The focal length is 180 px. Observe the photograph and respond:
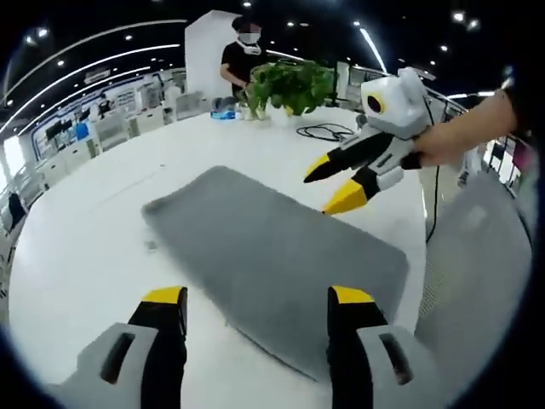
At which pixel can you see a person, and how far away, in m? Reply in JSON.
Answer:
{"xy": [243, 55], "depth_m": 1.134}

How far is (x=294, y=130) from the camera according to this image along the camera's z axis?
25.27 inches

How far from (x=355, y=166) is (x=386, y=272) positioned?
0.14 metres

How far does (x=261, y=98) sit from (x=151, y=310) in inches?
28.46

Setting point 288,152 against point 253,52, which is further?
point 253,52

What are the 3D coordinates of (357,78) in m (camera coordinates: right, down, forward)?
(3.327, -4.607, 4.643)

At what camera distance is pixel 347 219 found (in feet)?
0.86

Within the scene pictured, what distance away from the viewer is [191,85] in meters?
2.93

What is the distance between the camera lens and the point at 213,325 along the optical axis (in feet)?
0.47

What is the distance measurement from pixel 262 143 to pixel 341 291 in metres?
0.49

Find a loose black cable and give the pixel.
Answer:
(328, 132)

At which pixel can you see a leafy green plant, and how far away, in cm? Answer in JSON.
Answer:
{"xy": [289, 83], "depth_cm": 55.0}

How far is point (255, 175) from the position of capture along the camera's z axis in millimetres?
362

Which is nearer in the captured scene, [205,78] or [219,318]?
[219,318]

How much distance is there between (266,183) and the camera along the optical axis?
340mm

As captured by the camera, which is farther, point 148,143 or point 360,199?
point 148,143

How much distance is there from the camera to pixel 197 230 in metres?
0.22

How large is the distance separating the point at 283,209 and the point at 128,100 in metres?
6.56

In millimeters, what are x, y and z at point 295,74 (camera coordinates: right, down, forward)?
(110, -482, 523)

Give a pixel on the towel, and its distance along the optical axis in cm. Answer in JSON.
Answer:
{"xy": [272, 251], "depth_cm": 20.2}

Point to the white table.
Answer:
(77,247)

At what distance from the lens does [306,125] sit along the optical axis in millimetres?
716
